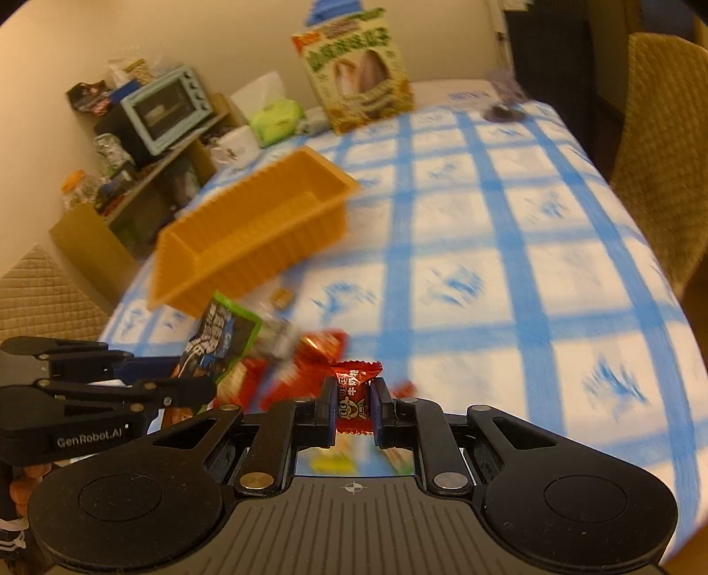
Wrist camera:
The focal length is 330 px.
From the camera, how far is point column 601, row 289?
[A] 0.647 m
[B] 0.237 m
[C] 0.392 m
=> B
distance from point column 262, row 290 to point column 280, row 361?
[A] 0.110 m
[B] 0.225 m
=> A
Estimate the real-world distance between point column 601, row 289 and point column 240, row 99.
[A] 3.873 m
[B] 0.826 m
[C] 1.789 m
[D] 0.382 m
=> B
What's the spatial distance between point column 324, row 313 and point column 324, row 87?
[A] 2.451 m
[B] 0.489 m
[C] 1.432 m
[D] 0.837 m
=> B
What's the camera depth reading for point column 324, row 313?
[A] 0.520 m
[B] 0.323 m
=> B
